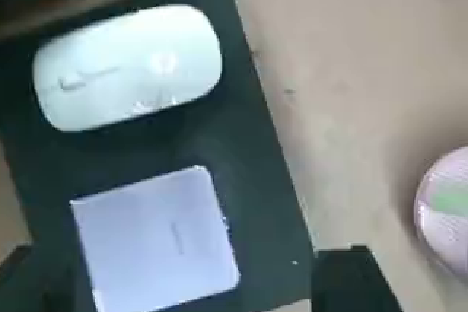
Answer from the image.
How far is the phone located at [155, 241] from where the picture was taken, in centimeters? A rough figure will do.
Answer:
34 centimeters
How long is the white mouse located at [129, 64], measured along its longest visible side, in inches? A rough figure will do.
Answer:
4 inches
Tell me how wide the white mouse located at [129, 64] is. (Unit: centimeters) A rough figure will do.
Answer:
6 centimeters
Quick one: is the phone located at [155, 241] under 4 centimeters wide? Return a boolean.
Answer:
false
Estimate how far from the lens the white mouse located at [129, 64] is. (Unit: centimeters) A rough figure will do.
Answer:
32 centimeters
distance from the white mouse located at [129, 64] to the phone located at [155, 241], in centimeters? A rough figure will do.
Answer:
11 centimeters
